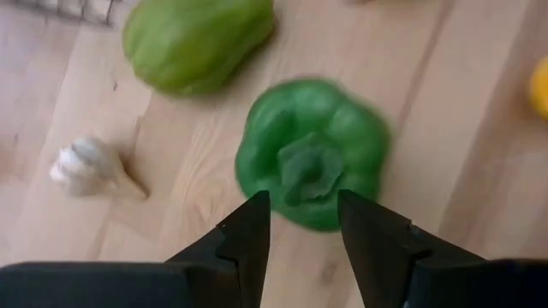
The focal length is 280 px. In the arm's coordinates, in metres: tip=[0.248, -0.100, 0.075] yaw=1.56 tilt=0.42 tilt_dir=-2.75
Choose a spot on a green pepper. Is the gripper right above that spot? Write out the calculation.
Green pepper: at (310, 152)
Spot straight below the gripper: (304, 200)
Gap right in the picture ≈ 0.003 m
Gap up in the picture ≈ 0.021 m
Picture right, in the arm's axes = (cos(yaw), sin(yaw)) = (cos(1.56), sin(1.56)) = (0.011, 1.000)
Picture up, in the arm's axes = (-sin(yaw), cos(yaw)) = (-1.000, 0.011)
Move = gap right × picture right + gap up × picture up = 0.003 × (0.011, 1.000) + 0.021 × (-1.000, 0.011) = (-0.021, 0.003) m
Goal = tip + move = (0.248, -0.100) + (-0.021, 0.003) = (0.227, -0.097) m
Distance to move = √((-0.021)² + 0.003²) = 0.021 m
Lined up (within 0.02 m)? 0.021 ≥ 0.02, so no
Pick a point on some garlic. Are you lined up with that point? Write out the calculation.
Garlic: at (88, 167)
Spot straight below the gripper: (304, 200)
Gap right in the picture ≈ -0.155 m
Gap up in the picture ≈ 0.015 m
Picture right, in the arm's axes = (cos(yaw), sin(yaw)) = (cos(1.56), sin(1.56)) = (0.011, 1.000)
Picture up, in the arm's axes = (-sin(yaw), cos(yaw)) = (-1.000, 0.011)
Move = gap right × picture right + gap up × picture up = -0.155 × (0.011, 1.000) + 0.015 × (-1.000, 0.011) = (-0.017, -0.155) m
Goal = tip + move = (0.248, -0.100) + (-0.017, -0.155) = (0.231, -0.255) m
Distance to move = √((-0.017)² + (-0.155)²) = 0.156 m
Lined up (within 0.02 m)? 0.156 ≥ 0.02, so no
